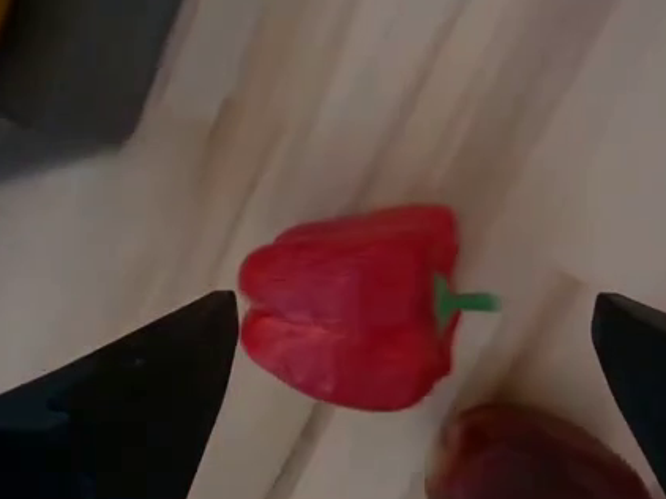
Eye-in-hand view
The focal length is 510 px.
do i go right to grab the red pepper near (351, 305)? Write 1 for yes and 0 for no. 0
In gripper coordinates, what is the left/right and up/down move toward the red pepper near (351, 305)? Move 1.9 centimetres left and 2.0 centimetres down.
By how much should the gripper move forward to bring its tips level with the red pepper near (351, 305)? Around 4.4 centimetres forward.
